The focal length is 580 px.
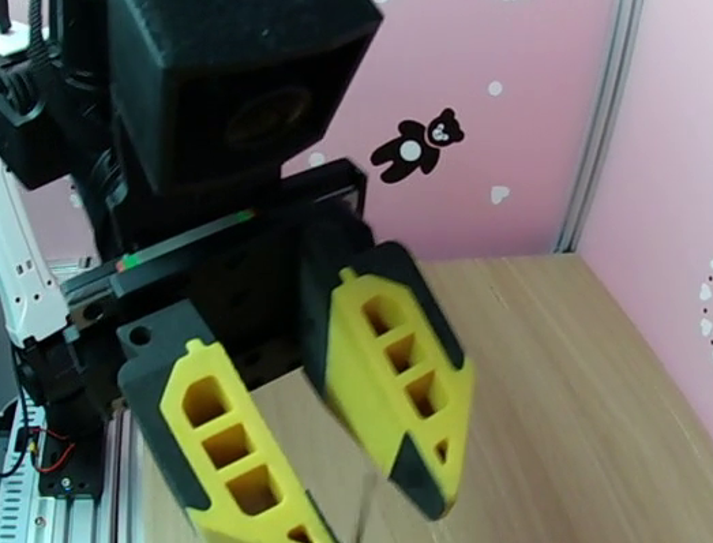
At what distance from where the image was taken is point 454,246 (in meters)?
0.945

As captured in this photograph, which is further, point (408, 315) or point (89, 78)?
point (89, 78)

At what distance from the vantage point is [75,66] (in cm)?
17.7

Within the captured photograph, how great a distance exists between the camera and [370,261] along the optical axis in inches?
6.23

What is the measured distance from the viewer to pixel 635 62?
30.86 inches

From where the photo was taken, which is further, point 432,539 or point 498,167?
point 498,167

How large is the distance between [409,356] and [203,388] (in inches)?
2.18

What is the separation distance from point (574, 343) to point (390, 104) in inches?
16.41

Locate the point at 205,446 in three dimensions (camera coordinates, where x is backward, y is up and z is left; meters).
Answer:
(-0.124, -0.040, 0.034)

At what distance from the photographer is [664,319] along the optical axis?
760mm

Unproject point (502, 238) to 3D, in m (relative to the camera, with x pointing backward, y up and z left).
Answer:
(-0.961, 0.058, -0.249)

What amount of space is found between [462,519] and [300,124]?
503 mm

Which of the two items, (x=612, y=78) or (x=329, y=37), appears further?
(x=612, y=78)

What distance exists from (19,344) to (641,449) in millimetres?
687

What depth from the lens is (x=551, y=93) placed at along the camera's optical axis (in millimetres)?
827

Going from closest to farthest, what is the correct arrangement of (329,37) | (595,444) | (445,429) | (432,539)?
(329,37) → (445,429) → (432,539) → (595,444)

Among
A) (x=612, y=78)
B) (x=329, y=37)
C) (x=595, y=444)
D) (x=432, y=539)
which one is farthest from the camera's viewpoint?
(x=612, y=78)

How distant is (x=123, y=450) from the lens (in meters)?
0.540

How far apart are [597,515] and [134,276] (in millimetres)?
565

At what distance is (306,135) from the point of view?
0.124 meters

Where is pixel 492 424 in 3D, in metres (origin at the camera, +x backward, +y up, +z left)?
(-0.626, -0.171, -0.157)

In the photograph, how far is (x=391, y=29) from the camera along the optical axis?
2.357ft

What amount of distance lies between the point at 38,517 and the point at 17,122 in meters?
0.421
